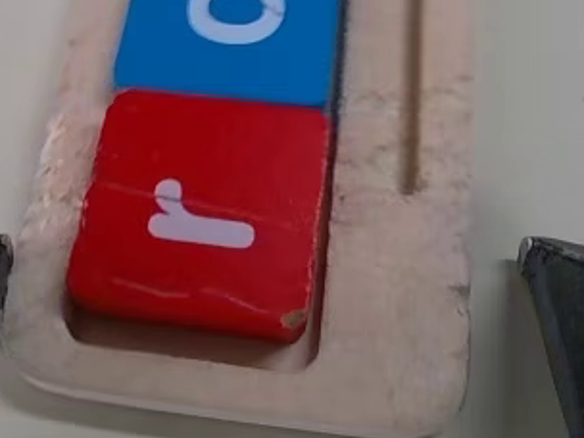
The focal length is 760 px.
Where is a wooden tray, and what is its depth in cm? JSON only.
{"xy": [390, 52], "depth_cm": 11.0}
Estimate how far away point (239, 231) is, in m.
0.093
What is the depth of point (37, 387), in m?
0.096
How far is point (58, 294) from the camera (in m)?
0.099
